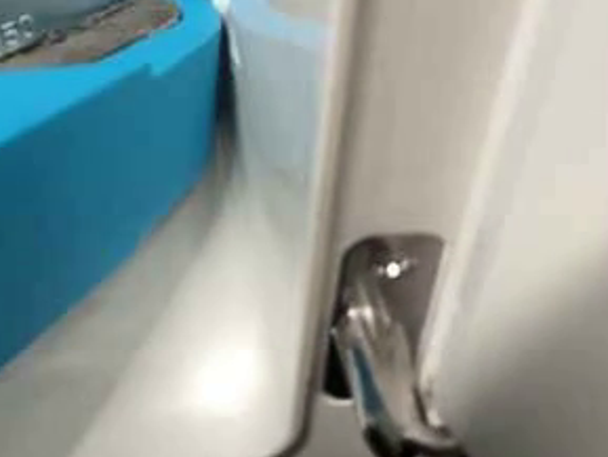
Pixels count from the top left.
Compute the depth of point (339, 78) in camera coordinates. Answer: 3.5 inches
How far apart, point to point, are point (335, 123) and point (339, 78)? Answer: 0.2 inches
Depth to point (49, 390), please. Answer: 5.8 inches
